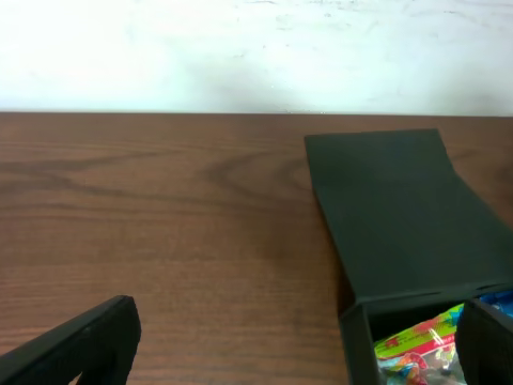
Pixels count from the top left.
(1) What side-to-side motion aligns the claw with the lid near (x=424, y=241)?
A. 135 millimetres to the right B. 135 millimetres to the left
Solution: A. 135 millimetres to the right
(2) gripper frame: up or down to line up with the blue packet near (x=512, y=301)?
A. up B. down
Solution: B. down
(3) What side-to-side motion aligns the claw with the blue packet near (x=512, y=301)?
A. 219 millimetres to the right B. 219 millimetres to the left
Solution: A. 219 millimetres to the right
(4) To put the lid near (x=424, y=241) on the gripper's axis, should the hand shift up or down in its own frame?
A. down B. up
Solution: A. down
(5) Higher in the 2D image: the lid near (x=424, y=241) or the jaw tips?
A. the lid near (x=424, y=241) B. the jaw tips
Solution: A. the lid near (x=424, y=241)
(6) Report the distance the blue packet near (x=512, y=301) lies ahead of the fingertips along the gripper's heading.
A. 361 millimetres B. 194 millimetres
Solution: B. 194 millimetres
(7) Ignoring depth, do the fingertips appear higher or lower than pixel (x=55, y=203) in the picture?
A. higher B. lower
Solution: B. lower
